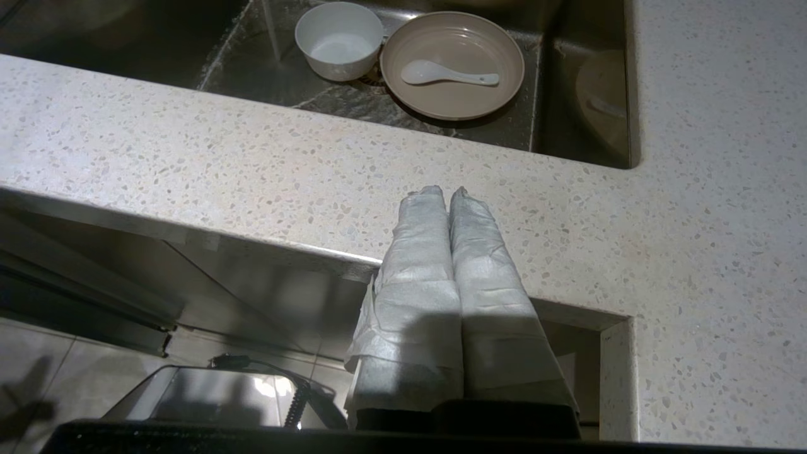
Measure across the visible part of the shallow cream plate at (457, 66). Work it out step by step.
True span ≈ 18.3 cm
Edge pixels: (380, 66), (524, 66)
Span in the image = 524 - 380 = 144 px
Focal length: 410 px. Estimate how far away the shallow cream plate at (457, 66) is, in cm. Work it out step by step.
Distance = focal length · true span / span in the image = 410 · 18.3 / 144 = 52.1 cm
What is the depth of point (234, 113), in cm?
23.8
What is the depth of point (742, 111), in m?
0.26
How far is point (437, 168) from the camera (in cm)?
22.5
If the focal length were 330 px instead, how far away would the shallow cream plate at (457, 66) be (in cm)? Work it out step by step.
Distance = focal length · true span / span in the image = 330 · 18.3 / 144 = 41.9 cm
